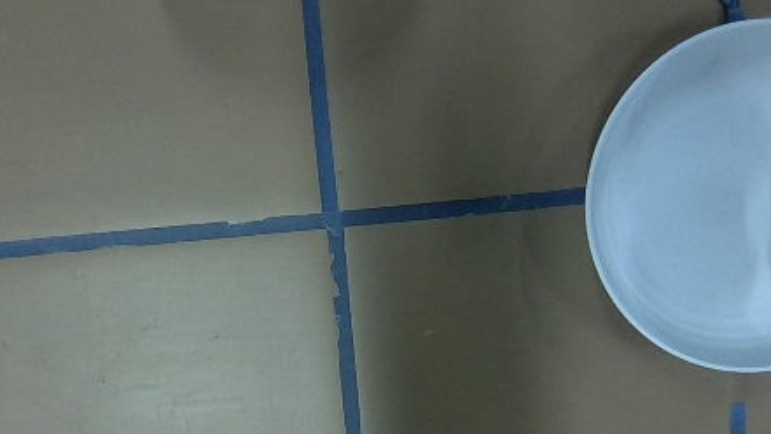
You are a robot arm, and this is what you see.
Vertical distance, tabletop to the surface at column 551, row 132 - 0.000 m
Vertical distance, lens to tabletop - 0.493 m
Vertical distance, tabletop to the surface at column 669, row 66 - 0.022 m
